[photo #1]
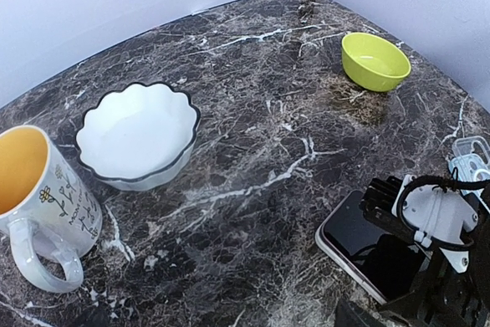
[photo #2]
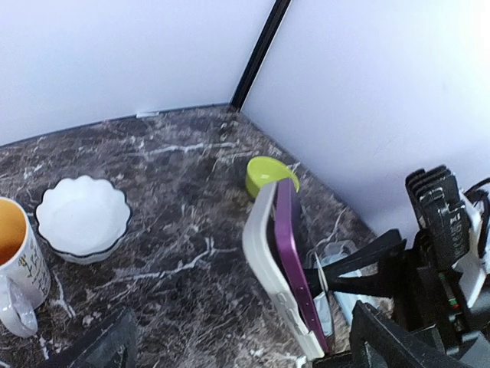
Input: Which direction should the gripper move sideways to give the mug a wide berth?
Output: Right.
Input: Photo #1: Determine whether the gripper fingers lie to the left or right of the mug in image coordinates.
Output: Right.
